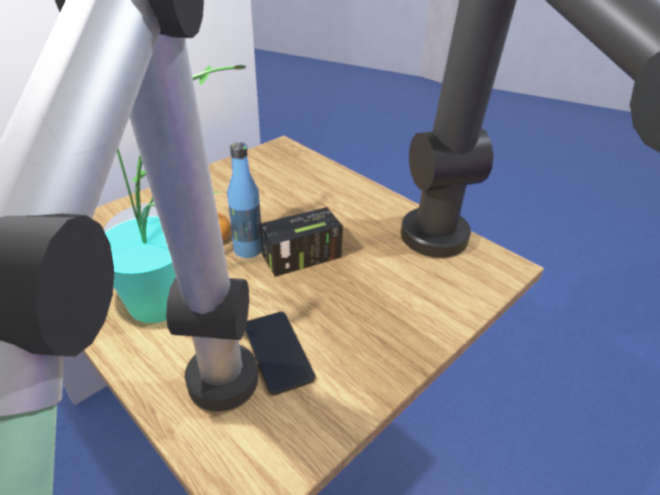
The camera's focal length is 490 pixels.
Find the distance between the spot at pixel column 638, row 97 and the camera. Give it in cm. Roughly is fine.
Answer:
Approximately 53cm.
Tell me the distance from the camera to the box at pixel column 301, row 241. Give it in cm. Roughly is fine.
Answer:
Depth: 92cm.
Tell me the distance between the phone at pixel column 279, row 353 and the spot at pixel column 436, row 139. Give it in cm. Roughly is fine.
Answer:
Approximately 46cm.
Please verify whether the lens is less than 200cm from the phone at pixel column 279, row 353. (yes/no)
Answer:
Yes
